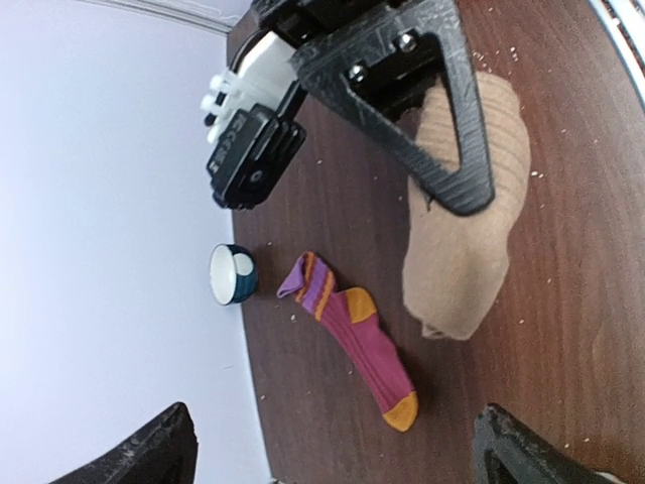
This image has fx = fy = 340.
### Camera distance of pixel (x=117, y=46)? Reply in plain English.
Pixel (x=117, y=46) lies at roughly 59.2cm from the camera.

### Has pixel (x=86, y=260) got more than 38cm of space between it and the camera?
Yes.

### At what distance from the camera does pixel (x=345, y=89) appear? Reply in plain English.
Seen from the camera, pixel (x=345, y=89) lies at a depth of 11.4cm.

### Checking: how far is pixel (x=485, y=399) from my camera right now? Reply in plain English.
The distance between the camera and pixel (x=485, y=399) comes out to 31.4cm.

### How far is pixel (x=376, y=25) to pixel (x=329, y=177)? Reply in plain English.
Measured in 3D, the distance from pixel (x=376, y=25) to pixel (x=329, y=177) is 38.0cm.

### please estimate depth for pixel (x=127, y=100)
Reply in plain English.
Seen from the camera, pixel (x=127, y=100) lies at a depth of 60.5cm.

